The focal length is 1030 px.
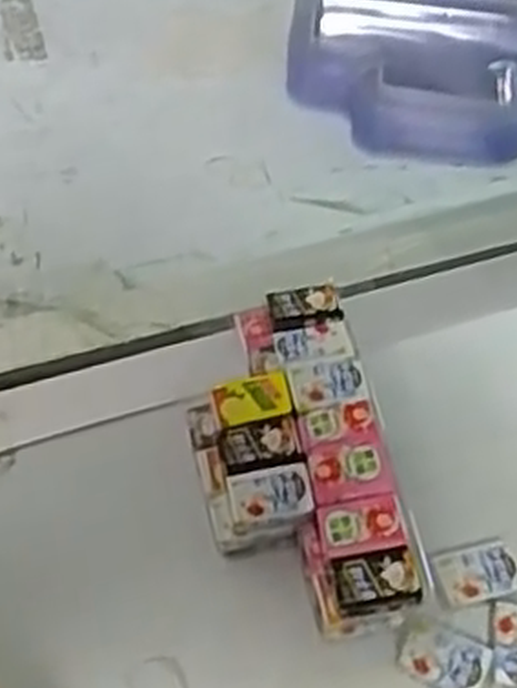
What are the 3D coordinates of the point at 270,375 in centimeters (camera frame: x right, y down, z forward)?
(0.4, 1.1, 35.9)

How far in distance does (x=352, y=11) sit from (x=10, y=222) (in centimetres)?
18.4

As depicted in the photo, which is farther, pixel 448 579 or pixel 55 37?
pixel 55 37

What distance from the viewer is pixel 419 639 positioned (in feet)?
1.091

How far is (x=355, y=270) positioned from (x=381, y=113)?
0.074 meters

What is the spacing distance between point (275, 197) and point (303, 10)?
0.323 feet

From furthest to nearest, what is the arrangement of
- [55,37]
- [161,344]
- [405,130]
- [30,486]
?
1. [55,37]
2. [405,130]
3. [161,344]
4. [30,486]

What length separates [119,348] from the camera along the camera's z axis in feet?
1.313

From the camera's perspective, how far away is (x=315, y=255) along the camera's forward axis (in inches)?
16.97

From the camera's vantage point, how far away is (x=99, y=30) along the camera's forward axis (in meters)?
0.514

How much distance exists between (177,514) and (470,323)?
0.139m

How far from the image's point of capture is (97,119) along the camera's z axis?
47.8 cm

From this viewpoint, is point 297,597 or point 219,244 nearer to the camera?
point 297,597

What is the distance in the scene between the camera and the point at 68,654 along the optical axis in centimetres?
33.3

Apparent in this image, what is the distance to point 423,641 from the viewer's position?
0.332 meters

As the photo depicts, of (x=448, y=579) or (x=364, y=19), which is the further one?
(x=364, y=19)

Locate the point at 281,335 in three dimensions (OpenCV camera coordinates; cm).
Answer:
(0.8, -0.3, 36.9)

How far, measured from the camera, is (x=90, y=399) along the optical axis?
15.29 inches

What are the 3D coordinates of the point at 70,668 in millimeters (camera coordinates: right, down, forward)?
(-59, 100, 331)

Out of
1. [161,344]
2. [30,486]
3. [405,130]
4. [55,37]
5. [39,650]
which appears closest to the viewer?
[39,650]

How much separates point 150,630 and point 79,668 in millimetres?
25

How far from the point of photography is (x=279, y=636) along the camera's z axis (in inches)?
13.34

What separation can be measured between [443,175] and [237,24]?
0.139 m
